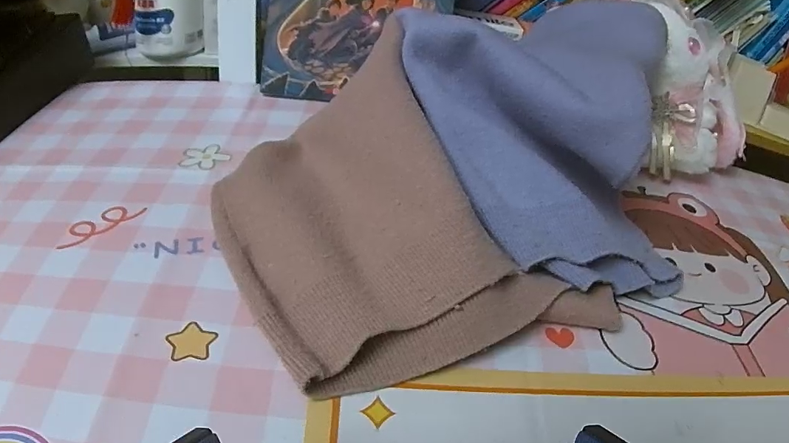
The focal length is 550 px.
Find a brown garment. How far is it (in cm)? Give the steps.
Pixel: (362, 261)
Opposite edges: (277, 351), (468, 201)
Apparent span = √((468 − 277)² + (351 − 201)²) = 243 px
Actual span ≈ 12.0 cm
Distance = focal length × actual span ÷ apparent span = 550 × 12.0 ÷ 243 = 27.2 cm
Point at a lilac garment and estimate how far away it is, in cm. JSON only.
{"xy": [543, 124], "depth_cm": 31.3}
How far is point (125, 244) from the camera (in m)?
0.30
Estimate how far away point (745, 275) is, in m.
0.36
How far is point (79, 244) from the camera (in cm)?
29.9
